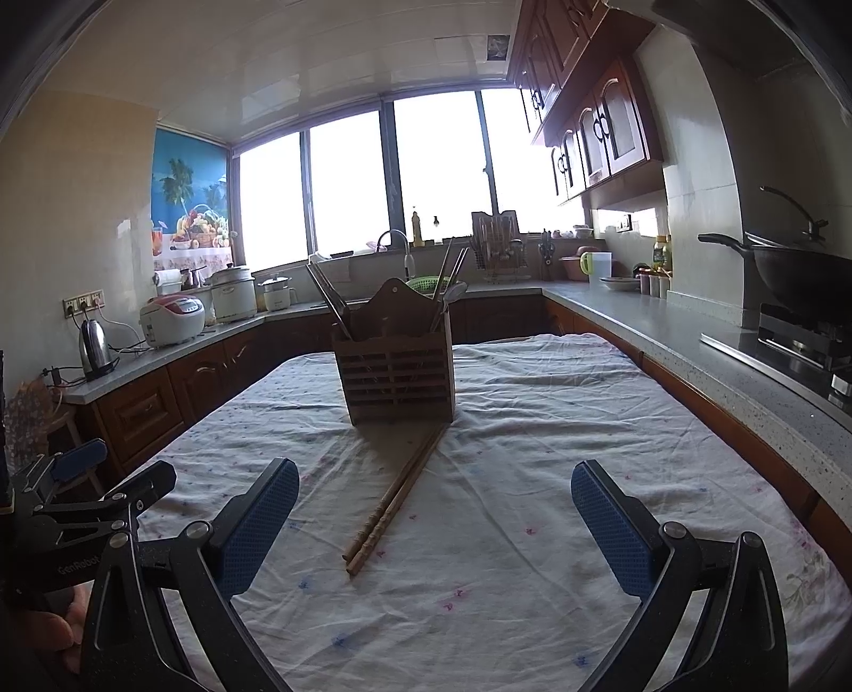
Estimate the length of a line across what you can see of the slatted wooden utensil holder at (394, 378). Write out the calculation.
Actual span ~ 14.7 cm
Edge pixels: (341, 378), (452, 366)
Span in the image = sqrt((452 - 341)**2 + (378 - 366)**2) = 112 px
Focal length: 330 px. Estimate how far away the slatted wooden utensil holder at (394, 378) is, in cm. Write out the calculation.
Depth = focal length * actual span / span in the image = 330 * 14.7 / 112 = 43.3 cm
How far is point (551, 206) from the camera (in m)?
1.89
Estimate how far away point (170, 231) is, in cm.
145.5
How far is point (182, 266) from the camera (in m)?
1.61
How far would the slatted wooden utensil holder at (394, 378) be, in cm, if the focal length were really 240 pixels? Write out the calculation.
Depth = focal length * actual span / span in the image = 240 * 14.7 / 112 = 31.5 cm
